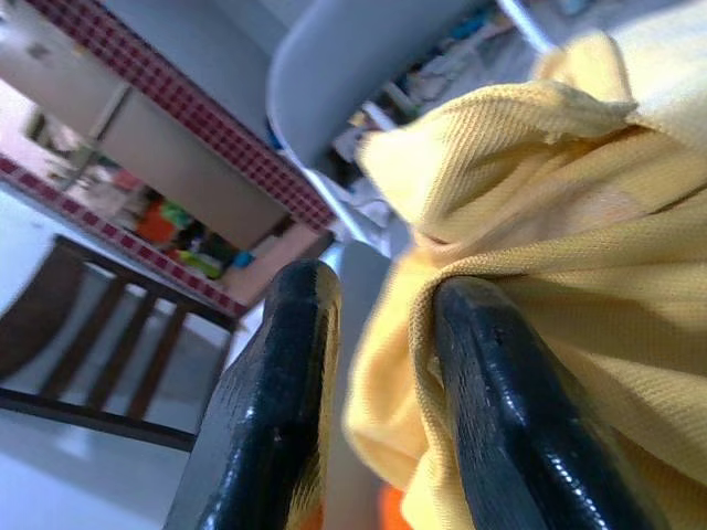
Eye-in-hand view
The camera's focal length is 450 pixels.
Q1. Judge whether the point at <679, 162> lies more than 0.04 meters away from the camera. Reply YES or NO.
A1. YES

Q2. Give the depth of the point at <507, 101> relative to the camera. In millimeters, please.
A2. Its depth is about 89 millimeters.

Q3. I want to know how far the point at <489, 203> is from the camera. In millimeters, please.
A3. 101 millimeters from the camera.

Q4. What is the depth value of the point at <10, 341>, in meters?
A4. It's 0.888 meters away.

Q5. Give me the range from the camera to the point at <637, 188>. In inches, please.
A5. Around 3.6 inches.

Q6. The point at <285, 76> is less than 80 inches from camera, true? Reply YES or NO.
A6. YES

